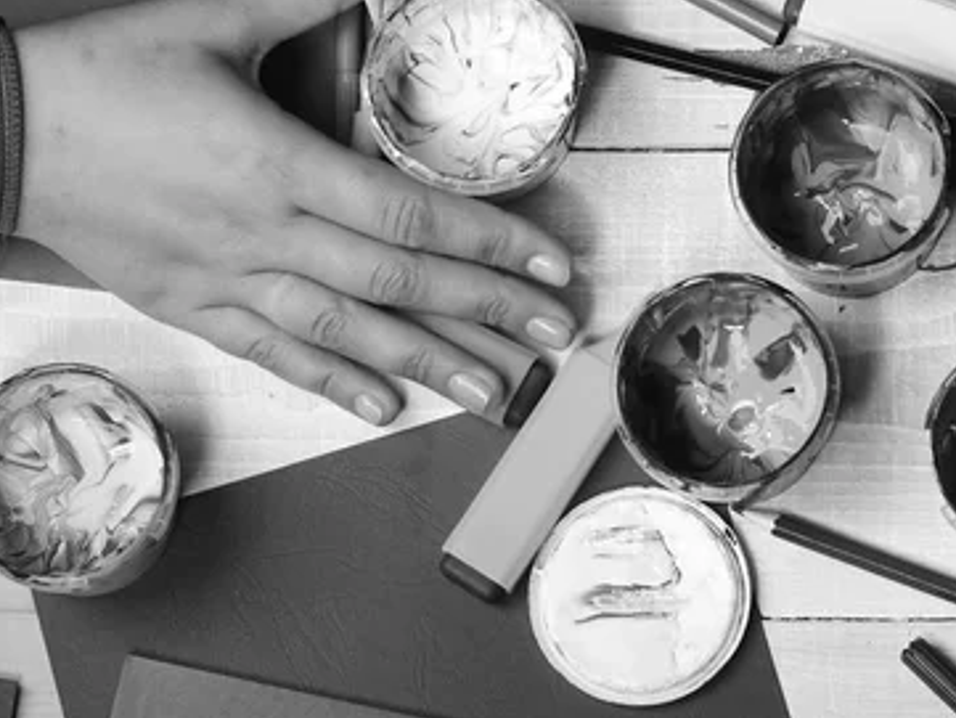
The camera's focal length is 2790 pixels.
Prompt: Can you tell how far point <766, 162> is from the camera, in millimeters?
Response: 796 mm.

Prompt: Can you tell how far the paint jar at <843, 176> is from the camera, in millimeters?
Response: 797 mm.

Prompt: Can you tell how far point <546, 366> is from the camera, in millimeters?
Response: 814 mm.

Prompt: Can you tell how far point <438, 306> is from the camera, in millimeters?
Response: 811 mm.

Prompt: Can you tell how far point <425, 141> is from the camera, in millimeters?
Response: 806 mm.

